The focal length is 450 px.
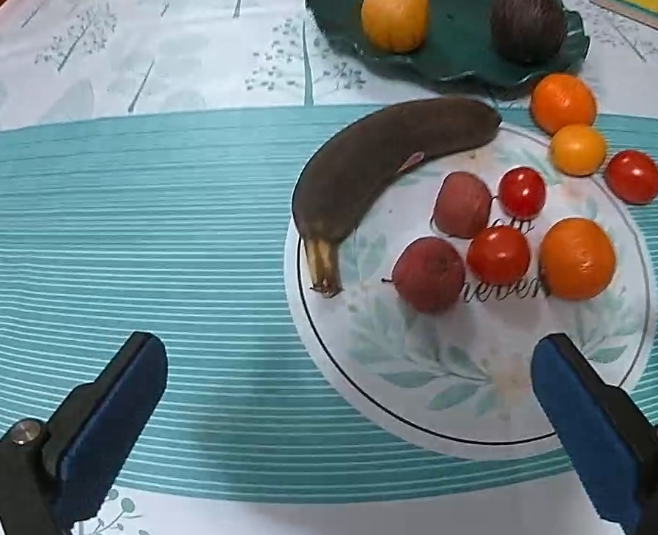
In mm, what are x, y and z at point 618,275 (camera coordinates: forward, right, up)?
(209, 156, -9)

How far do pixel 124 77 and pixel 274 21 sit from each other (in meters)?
0.135

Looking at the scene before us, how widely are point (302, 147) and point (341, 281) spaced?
0.302ft

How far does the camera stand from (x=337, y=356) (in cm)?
19.4

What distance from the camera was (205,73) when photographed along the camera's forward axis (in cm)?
30.1

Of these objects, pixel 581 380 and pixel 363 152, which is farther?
pixel 363 152

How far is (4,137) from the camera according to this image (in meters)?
0.276

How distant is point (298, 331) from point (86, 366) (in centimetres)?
10.4

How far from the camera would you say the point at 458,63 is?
29.8cm

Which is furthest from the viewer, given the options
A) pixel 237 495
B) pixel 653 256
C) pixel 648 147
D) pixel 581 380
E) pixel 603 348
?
pixel 648 147

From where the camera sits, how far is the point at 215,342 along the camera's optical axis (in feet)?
0.648

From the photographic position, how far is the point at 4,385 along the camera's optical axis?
7.14 inches

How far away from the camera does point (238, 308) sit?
0.206 m

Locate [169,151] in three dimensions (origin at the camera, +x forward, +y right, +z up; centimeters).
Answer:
(26.0, -9.9, 7.0)

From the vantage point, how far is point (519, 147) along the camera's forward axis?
257mm

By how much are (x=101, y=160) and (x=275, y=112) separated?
0.388ft

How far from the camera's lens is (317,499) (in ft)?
0.533

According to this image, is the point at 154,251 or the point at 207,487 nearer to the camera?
the point at 207,487

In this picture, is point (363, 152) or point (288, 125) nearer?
point (363, 152)

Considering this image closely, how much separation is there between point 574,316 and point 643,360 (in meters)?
0.047

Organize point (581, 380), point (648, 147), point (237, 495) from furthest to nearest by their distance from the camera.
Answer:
point (648, 147), point (237, 495), point (581, 380)

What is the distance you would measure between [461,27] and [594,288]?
9.88 inches

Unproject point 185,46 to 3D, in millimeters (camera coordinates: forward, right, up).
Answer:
(323, -119, 177)
